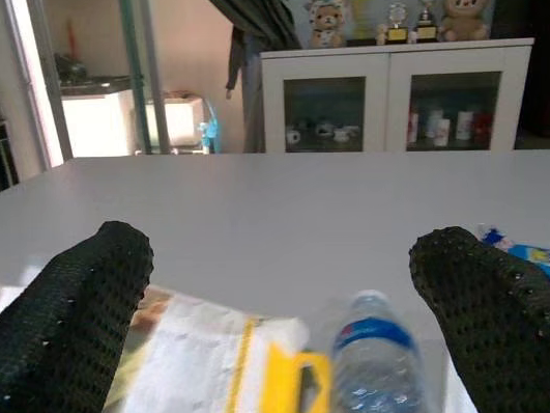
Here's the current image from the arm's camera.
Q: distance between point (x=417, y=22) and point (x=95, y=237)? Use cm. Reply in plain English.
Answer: Measured in 3D, the distance from point (x=417, y=22) to point (x=95, y=237) is 142.1cm.
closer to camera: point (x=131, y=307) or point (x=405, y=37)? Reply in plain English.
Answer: Of point (x=131, y=307) and point (x=405, y=37), the camera is closer to point (x=131, y=307).
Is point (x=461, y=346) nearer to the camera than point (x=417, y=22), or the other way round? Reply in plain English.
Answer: Of point (x=417, y=22) and point (x=461, y=346), the lower depth value goes to point (x=461, y=346).
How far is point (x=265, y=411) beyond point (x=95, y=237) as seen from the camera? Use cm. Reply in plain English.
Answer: Along the depth axis, point (x=265, y=411) lies beyond point (x=95, y=237) by 11.4cm.
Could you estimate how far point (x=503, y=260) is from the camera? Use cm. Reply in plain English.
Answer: From the viewpoint of this photo, point (x=503, y=260) is 8.0cm away.
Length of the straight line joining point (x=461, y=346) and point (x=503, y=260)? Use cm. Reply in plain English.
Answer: Measured point to point, point (x=461, y=346) and point (x=503, y=260) are 2.0cm apart.
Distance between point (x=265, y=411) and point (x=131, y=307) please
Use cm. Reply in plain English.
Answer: Between point (x=265, y=411) and point (x=131, y=307), the distance is 13.8cm.
